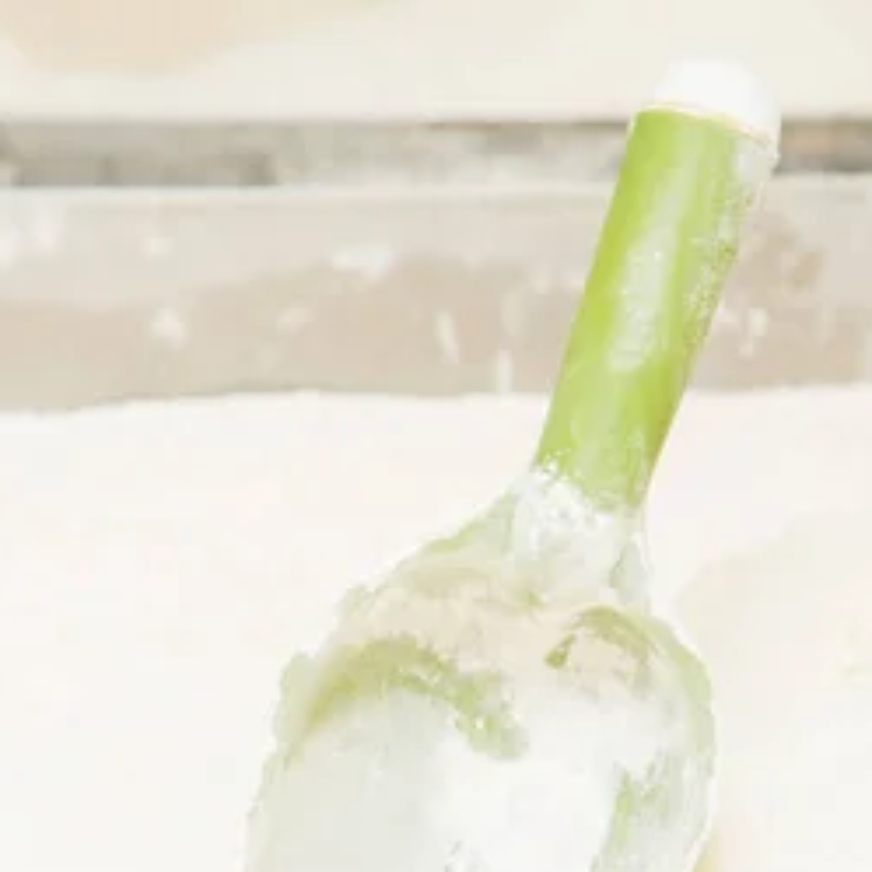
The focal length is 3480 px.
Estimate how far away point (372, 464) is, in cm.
114.9
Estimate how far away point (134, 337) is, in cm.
117.0
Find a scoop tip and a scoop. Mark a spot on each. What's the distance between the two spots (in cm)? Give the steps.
Scoop tip: pixel (719, 96), depth: about 91.5 cm
Scoop: pixel (520, 656), depth: about 97.1 cm
Offset across the image: about 15.4 cm
Depth offset = 97.1 - 91.5 = 5.6 cm
Total distance = sqrt(offset across the image^2 + depth offset^2) = sqrt(15.4^2 + 5.6^2) = 16.4 cm
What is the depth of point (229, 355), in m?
1.171
